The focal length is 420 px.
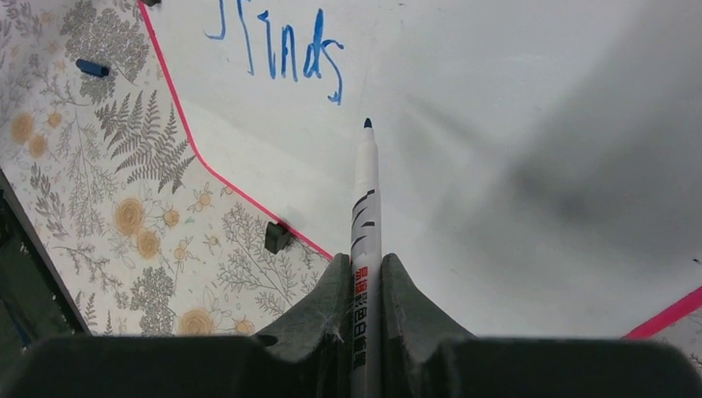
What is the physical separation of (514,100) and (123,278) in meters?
0.437

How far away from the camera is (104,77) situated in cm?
49.5

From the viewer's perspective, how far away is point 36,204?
506mm

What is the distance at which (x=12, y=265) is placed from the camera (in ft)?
1.650

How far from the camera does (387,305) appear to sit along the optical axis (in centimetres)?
9.7

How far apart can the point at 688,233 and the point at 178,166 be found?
16.77 inches

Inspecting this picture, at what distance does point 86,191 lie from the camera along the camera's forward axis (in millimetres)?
482

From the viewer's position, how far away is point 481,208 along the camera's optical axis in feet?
0.649

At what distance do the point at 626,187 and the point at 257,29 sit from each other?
18.7 centimetres

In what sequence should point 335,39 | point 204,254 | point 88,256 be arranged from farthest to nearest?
point 88,256
point 204,254
point 335,39

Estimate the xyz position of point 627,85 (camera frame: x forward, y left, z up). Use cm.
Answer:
(12.4, -8.5, 3.5)

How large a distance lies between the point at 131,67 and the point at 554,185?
48.1 centimetres

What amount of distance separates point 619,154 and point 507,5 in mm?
63

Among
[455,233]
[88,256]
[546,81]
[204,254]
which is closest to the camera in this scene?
[546,81]

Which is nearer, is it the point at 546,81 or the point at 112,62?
the point at 546,81

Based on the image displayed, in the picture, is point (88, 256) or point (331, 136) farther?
point (88, 256)

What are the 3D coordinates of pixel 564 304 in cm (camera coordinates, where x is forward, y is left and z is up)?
(20.1, -10.7, -5.2)

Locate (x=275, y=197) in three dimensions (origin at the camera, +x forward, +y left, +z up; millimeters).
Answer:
(338, 60, 1)

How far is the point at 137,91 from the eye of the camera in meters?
0.476

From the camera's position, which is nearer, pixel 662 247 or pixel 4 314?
pixel 662 247

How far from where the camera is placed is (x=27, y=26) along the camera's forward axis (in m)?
0.557

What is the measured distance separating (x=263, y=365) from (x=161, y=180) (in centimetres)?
45.0

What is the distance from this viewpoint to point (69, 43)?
524 mm
